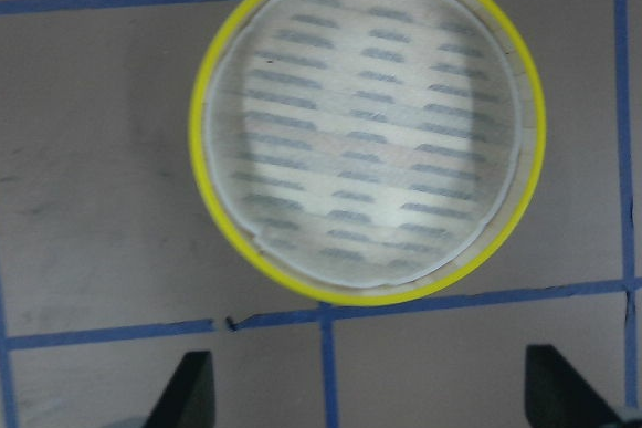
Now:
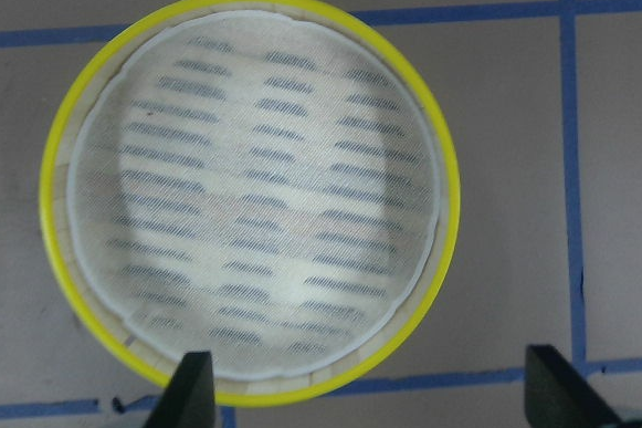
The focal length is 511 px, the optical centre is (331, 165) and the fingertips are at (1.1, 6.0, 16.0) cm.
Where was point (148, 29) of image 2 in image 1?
out of view
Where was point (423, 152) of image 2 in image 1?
[505, 92]
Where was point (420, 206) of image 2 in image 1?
[502, 139]
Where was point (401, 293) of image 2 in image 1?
[487, 214]
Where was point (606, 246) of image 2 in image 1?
out of view
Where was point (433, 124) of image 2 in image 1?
[522, 64]
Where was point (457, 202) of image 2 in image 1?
[542, 130]
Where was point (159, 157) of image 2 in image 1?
[278, 100]
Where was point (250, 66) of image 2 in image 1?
[356, 20]
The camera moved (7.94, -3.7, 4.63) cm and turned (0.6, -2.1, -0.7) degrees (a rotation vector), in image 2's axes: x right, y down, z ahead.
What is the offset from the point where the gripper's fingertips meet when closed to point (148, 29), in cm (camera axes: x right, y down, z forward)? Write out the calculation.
In image 1: out of view, so can't triangulate
Estimated depth ~ 27.7 cm
Right of the camera = (x - centre x) * depth / focal length = (148 - 331) * 27.7 / 511 = -9.9 cm
Down from the camera = (y - centre y) * depth / focal length = (29 - 165) * 27.7 / 511 = -7.4 cm
From the fingertips = (right, down, depth) - fingertips = (-9.9, -7.4, 27.7) - (1.1, 6.0, 16.0) = (-11.0, -13.4, 11.7) cm
Between the fingers? no
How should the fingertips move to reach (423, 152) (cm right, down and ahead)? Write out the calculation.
In image 1: (505, 92)
Lens distortion: small
Without the rotation = (505, 92) rotated by (-0.6, 2.1, 0.7) degrees = (527, 99)
Shift in x = 527 - 423 = 104 px
Pixels from centre = 527 - 331 = 196 px
Depth = (focal length * move right - pixels from centre * move ahead) / shift = (511 * 7.94 - 196 * 4.63) / 104 = (4057.34 - 907.48) / 104 = 3149.86 / 104 = 30.3 cm
Right of the camera = (x - centre x) * depth / focal length = (423 - 331) * 30.3 / 511 = 5.5 cm
Down from the camera = (y - centre y) * depth / focal length = (152 - 165) * 30.3 / 511 = -0.8 cm
From the fingertips = (right, down, depth) - fingertips = (5.5, -0.8, 30.3) - (1.1, 6.0, 16.0) = (4.4, -6.8, 14.3) cm
Between the fingers? no
